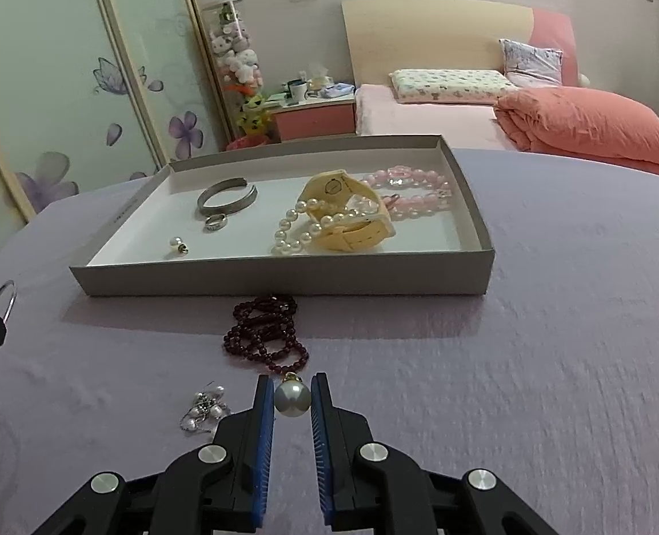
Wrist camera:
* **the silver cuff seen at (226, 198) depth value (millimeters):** 363
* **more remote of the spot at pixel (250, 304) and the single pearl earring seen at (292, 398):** spot at pixel (250, 304)
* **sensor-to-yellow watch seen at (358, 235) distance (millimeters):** 242
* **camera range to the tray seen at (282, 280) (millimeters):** 223
